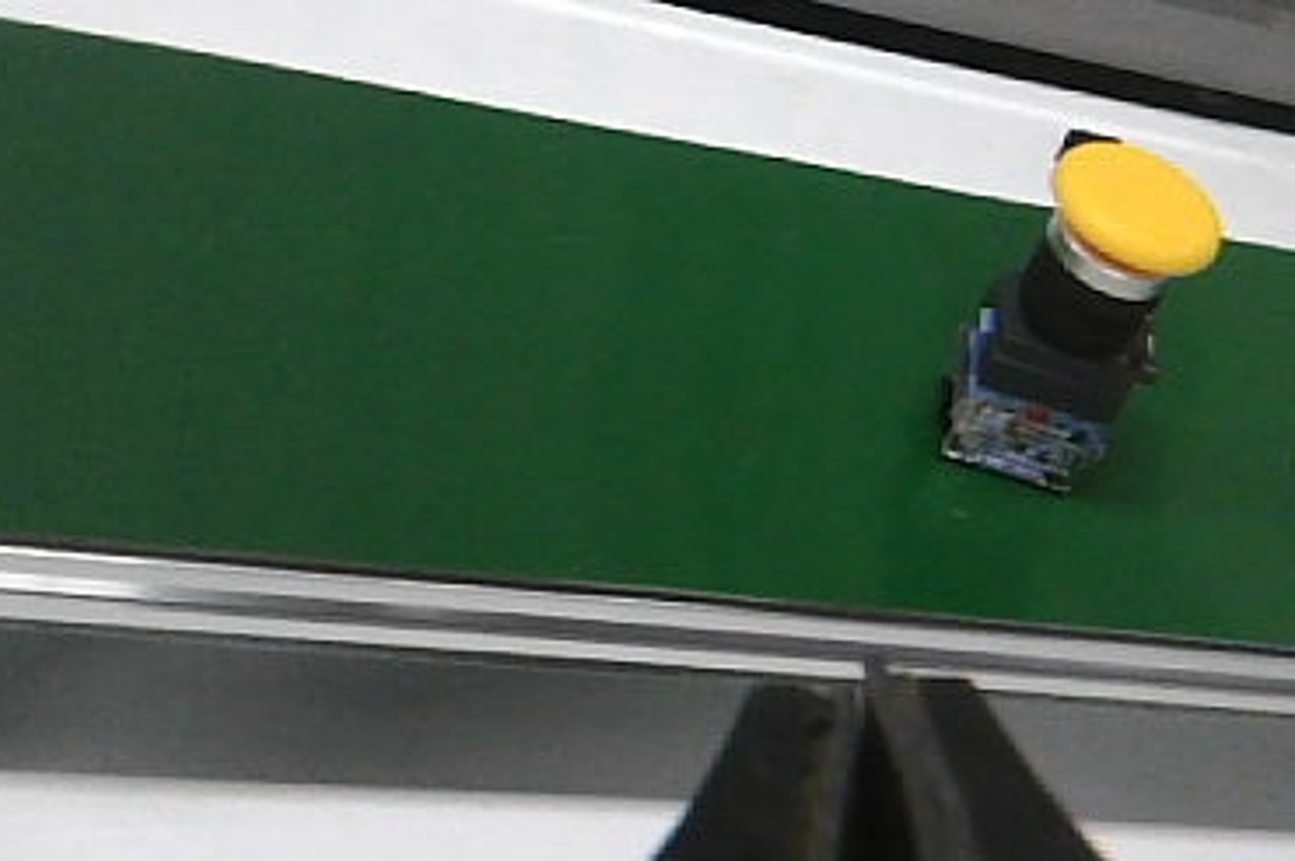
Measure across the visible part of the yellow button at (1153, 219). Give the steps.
Actual size ≈ 3.8 cm
Opposite edges: (1053, 169), (1216, 250)
Size in the image = √((1216 − 1053)² + (250 − 169)²) = 182 px
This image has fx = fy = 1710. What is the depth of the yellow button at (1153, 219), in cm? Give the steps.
Distance = focal length × actual size ÷ size in the image = 1710 × 3.8 ÷ 182 = 35.7 cm
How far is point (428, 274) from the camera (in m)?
0.380
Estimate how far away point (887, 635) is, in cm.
35.6
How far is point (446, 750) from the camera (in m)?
0.379
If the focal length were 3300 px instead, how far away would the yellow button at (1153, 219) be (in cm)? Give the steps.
Distance = focal length × actual size ÷ size in the image = 3300 × 3.8 ÷ 182 = 68.9 cm
